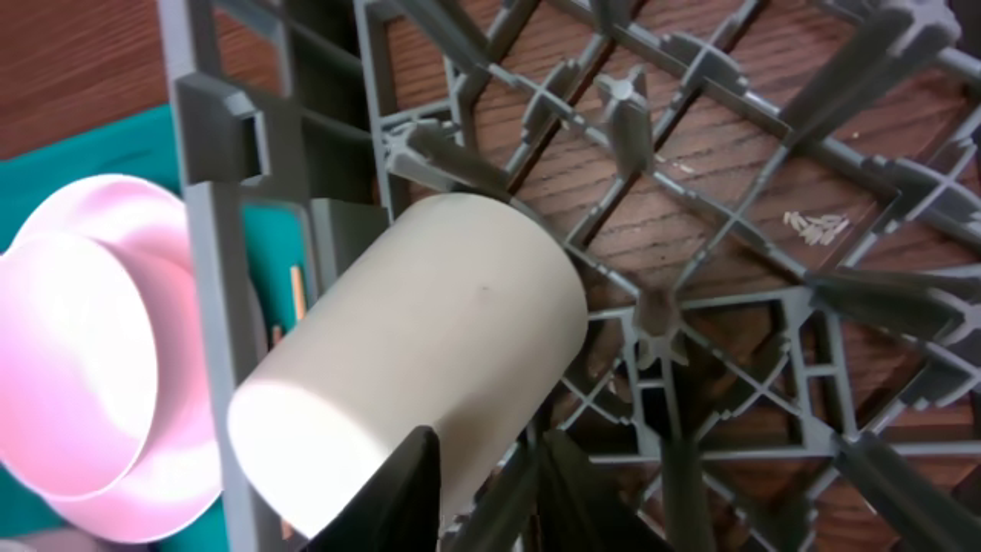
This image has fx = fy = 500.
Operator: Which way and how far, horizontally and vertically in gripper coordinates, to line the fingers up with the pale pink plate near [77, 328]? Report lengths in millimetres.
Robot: It's 220 mm to the left and 65 mm down in the gripper's frame.
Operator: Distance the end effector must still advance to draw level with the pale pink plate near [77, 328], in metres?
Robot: 0.15 m.
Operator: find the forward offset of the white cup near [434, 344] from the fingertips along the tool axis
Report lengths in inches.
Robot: Around 1 in to go.
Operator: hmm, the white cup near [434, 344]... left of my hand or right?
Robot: Left.
